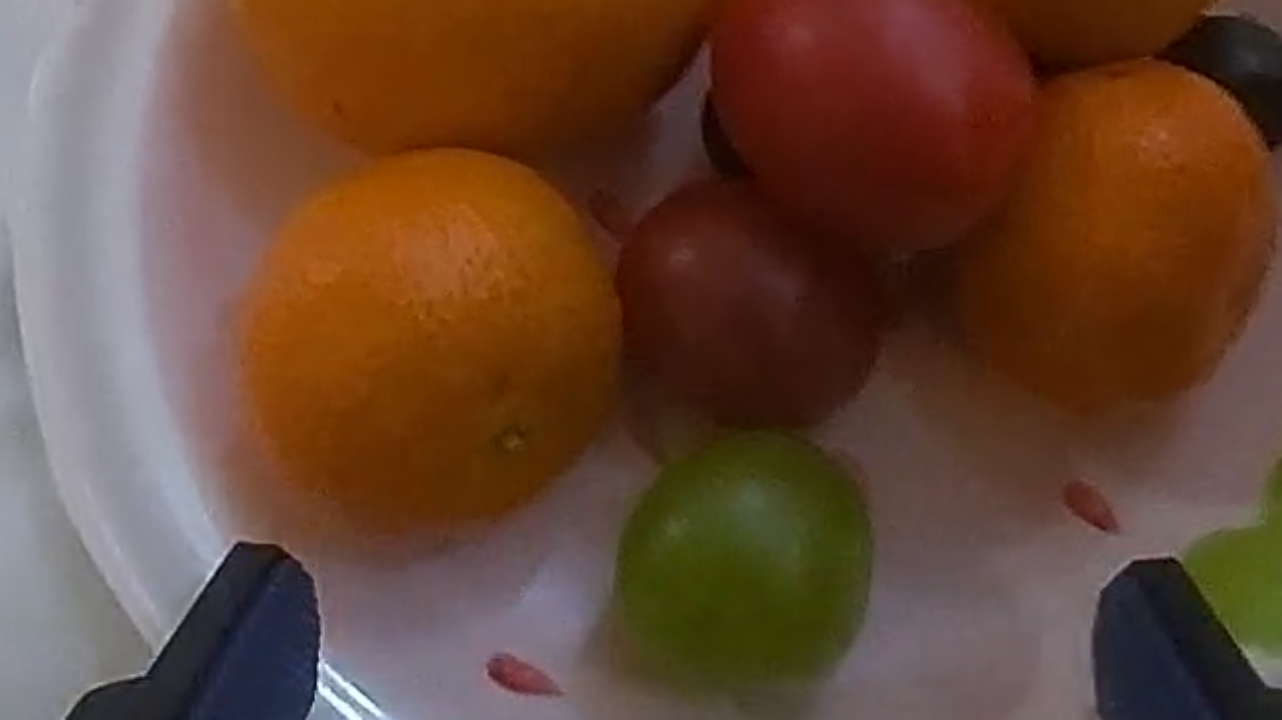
Q: After a horizontal mirror of the image, is the red tomato seen at <869, 95> found to the left or right of the small dark fruit seen at <1255, 72>?
A: right
Q: To help a person at the camera spot the green fruit seen at <746, 560>, should I tell them it's right or left of the small dark fruit seen at <1255, 72>?
A: left
Q: If the photo were mistakenly rotated 180 degrees and then flipped left-to-right, which side of centre would the red tomato seen at <869, 95> be on, left or right?
A: right
